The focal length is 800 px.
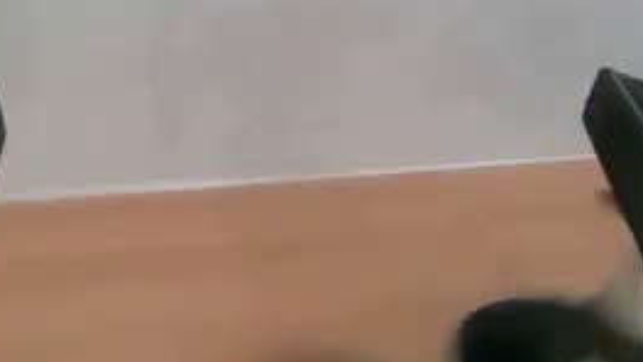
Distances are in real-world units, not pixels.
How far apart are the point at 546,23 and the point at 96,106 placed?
509 millimetres

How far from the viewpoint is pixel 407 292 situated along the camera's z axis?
2.517 ft

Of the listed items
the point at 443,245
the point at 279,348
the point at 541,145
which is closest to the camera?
the point at 279,348

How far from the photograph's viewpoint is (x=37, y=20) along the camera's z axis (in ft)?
2.362

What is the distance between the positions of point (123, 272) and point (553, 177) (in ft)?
1.808

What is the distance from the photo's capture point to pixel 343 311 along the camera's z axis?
0.728m

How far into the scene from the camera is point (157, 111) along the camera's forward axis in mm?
819

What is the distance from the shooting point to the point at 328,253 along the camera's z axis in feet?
2.618

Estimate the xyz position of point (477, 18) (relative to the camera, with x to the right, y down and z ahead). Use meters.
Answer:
(0.168, -0.179, 0.886)

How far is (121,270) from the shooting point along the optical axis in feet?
2.369

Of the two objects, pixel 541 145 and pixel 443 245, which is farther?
pixel 541 145

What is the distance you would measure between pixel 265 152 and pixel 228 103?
81mm

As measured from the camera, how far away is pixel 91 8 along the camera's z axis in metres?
0.730

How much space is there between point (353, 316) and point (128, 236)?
229 mm

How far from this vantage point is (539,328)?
44.9cm

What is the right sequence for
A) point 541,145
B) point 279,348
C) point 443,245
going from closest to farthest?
1. point 279,348
2. point 443,245
3. point 541,145

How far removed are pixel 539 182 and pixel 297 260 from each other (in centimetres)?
36.2

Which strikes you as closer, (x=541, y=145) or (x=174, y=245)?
(x=174, y=245)

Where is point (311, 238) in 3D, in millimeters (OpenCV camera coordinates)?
(-13, 57, 813)

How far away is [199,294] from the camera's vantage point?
712 millimetres

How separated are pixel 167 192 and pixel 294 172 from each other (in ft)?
0.509

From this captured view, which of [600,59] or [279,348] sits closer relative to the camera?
[279,348]

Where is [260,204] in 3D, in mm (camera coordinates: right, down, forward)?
(-68, 24, 849)
